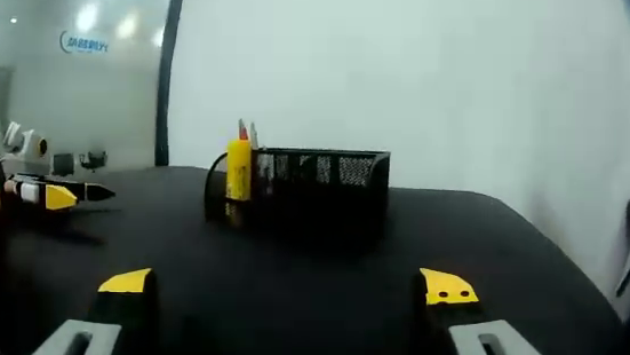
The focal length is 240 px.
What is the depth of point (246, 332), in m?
0.120
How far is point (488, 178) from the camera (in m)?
0.445
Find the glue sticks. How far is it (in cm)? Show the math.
Position in the image: (238, 178)
Endpoints: (238, 201), (239, 138)
Apparent size = sqrt((239 - 238)**2 + (201 - 138)**2) = 63 px
Real size ~ 9.0 cm
Depth = focal length * real size / apparent size = 240 * 9.0 / 63 = 34.3 cm
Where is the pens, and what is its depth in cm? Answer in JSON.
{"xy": [244, 131], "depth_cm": 37.4}
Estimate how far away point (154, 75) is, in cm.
100.3
